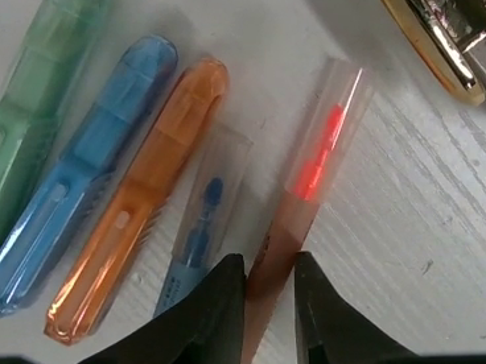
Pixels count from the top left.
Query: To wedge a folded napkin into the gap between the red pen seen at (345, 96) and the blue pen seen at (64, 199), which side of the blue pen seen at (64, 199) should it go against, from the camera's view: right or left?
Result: right
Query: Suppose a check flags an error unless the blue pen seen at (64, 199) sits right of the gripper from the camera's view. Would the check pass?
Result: no
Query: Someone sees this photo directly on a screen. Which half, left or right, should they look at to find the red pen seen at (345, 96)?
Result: right
